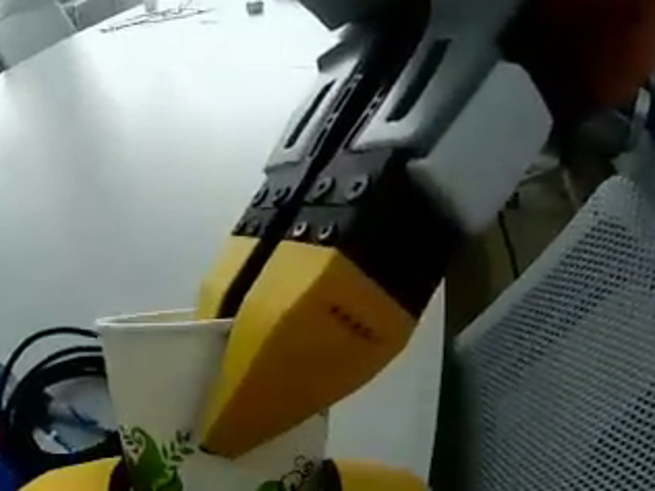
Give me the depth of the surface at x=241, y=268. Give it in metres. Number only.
0.10

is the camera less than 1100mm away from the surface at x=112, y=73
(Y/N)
Y

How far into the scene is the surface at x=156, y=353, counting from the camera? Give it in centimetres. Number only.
8

